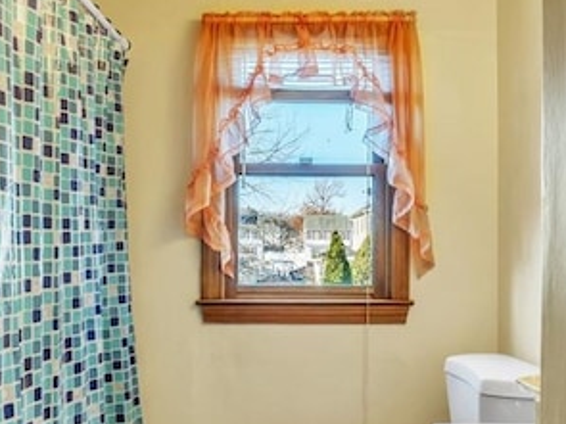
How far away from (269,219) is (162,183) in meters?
0.42

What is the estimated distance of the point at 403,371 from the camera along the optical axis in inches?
92.7

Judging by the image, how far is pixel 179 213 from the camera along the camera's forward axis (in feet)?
7.77

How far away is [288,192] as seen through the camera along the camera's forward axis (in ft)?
7.86

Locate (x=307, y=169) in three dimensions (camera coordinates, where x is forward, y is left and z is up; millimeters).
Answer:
(2390, -91, 154)

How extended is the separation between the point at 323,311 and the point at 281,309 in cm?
16

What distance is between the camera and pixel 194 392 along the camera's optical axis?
2.35 metres

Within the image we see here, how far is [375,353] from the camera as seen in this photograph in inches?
92.8

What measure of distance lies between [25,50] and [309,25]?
1.12 metres

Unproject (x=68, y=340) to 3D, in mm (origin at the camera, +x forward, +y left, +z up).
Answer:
(1743, 594, -356)

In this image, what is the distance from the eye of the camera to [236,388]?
235cm

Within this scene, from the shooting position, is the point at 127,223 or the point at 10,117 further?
the point at 127,223

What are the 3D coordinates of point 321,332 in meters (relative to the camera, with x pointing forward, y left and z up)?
(2.35, -0.14, -0.45)

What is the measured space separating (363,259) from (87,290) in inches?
40.1

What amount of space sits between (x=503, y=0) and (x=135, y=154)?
4.72ft

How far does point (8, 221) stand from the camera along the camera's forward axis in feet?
4.50

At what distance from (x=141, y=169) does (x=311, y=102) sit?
0.68 metres

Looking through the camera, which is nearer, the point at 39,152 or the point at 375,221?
the point at 39,152

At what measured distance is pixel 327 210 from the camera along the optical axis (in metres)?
2.40

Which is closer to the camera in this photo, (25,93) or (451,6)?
(25,93)

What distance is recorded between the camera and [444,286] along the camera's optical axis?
2375 millimetres
